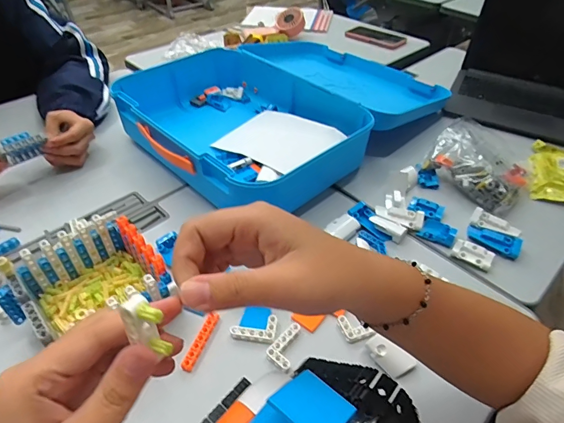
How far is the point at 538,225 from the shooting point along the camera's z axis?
57.3 centimetres

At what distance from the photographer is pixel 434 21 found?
1354 mm

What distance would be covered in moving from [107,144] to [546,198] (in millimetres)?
737

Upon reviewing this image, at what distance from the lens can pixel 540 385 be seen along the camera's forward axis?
0.888 ft

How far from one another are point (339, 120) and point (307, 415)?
0.57 m

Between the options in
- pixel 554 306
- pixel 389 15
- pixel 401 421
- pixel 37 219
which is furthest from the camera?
pixel 389 15

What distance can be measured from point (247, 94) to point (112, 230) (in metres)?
0.45

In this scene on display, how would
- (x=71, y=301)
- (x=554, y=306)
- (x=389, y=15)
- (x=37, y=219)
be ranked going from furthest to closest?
1. (x=389, y=15)
2. (x=554, y=306)
3. (x=37, y=219)
4. (x=71, y=301)

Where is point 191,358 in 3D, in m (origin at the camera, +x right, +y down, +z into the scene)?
(-0.096, 0.155, 0.414)

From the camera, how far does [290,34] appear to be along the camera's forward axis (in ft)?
3.46

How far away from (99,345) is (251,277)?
78 mm

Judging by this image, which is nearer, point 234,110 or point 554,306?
point 234,110

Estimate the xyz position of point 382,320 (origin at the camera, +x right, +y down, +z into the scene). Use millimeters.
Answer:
(66, 71, 254)

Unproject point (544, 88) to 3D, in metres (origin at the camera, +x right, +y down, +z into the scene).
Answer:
(0.564, -0.265, 0.840)

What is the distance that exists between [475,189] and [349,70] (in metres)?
0.43

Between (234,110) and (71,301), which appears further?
(234,110)

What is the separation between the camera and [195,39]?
1015mm

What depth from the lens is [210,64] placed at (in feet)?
2.56

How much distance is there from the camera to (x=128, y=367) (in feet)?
0.58

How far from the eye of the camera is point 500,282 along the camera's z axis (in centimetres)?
50.1

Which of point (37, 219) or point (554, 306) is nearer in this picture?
point (37, 219)

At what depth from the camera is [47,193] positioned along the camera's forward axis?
1.997 ft

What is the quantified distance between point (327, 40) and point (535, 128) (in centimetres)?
57.3
